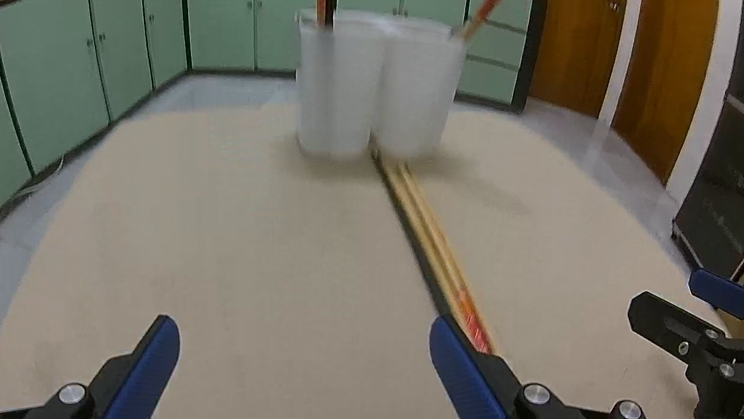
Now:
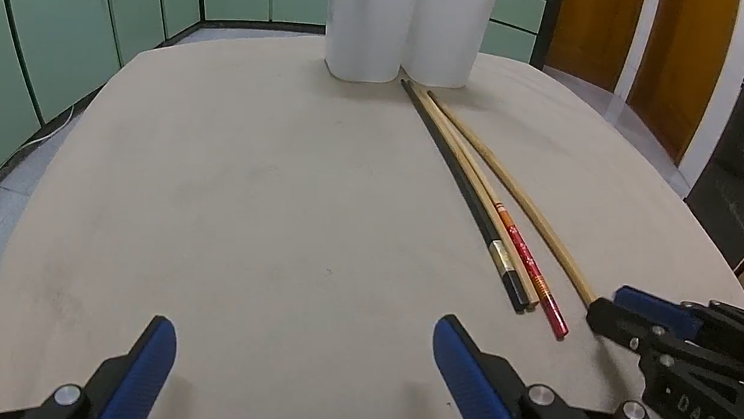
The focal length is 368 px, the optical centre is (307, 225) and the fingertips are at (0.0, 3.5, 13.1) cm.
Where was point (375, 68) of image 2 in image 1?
[344, 142]
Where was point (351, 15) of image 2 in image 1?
[318, 94]
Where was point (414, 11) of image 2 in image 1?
[380, 84]
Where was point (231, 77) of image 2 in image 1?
[208, 155]
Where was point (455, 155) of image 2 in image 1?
[420, 239]
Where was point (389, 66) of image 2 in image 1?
[358, 138]
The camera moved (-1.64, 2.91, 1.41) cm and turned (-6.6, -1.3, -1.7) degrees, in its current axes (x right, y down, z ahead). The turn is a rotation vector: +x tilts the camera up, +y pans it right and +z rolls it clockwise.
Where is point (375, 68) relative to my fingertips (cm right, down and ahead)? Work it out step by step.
In image 1: (344, 142)
Lens distortion: too large to triangulate
Estimated depth ~ 29.6 cm
Right of the camera ~ 6.0 cm
Down from the camera ~ -13.7 cm
From the fingertips = (right, down, depth) - fingertips = (6.0, -13.7, 29.6) - (0.0, 3.5, 13.1) = (6.0, -17.2, 16.5) cm
Between the fingers? no
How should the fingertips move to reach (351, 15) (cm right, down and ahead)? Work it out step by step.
In image 1: (318, 94)
Lens distortion: too large to triangulate
Estimated depth ~ 25.6 cm
Right of the camera ~ 3.5 cm
Down from the camera ~ -16.7 cm
From the fingertips = (right, down, depth) - fingertips = (3.5, -16.7, 25.6) - (0.0, 3.5, 13.1) = (3.5, -20.2, 12.5) cm
Between the fingers? no
